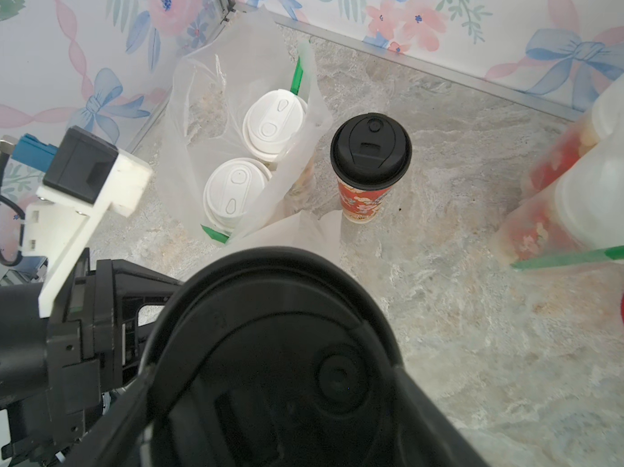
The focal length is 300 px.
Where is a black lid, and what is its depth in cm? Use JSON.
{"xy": [370, 149], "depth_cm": 33.6}
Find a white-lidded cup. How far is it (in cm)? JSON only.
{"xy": [237, 181], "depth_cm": 35.3}
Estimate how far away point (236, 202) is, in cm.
34.4
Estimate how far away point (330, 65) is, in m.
0.609
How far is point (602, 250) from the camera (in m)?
0.254
